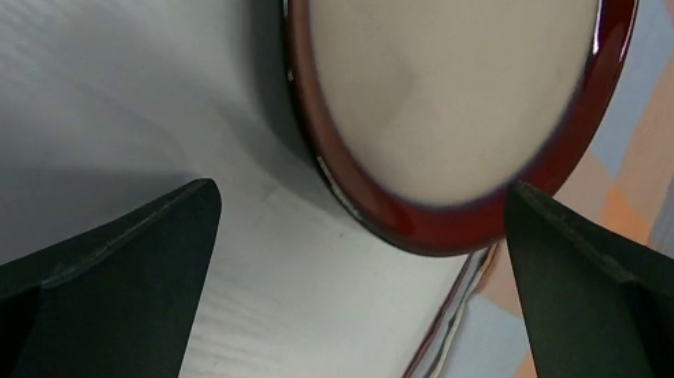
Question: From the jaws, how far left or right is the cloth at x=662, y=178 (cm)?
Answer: right 21.6

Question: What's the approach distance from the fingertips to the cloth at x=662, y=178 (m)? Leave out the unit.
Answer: 0.145

